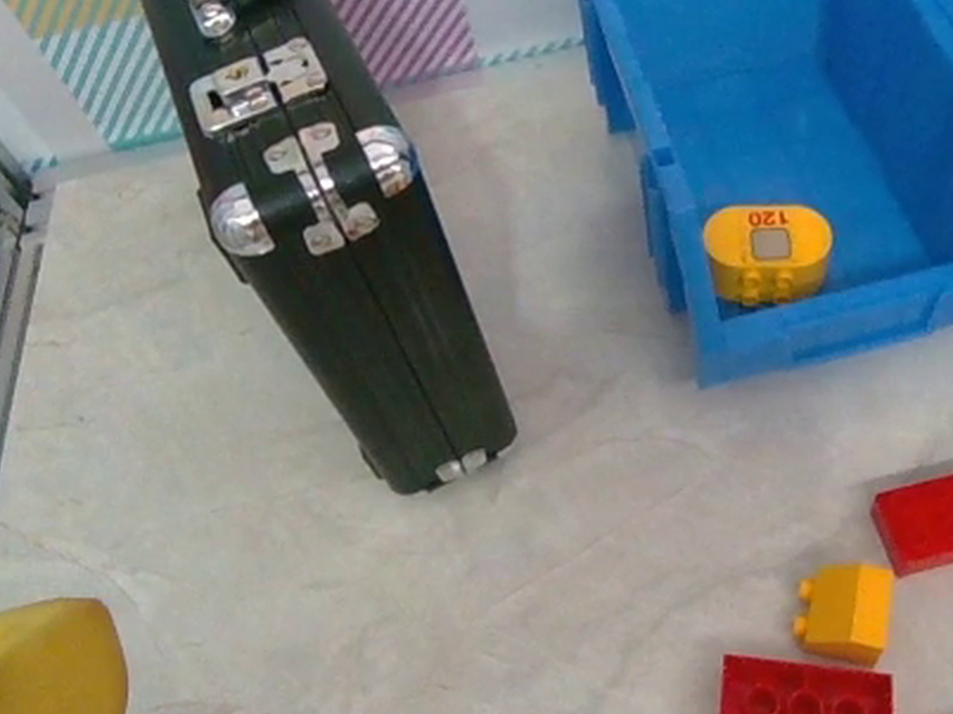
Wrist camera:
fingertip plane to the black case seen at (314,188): 7.5 inches
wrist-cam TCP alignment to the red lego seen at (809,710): Right by 3.5 inches, down by 8.8 inches
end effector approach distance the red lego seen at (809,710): 7.1 inches
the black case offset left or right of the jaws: Left by 3.0 inches
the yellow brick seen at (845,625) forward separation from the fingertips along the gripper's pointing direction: 7.8 inches
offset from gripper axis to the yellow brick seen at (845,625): Right by 4.1 inches, down by 7.8 inches
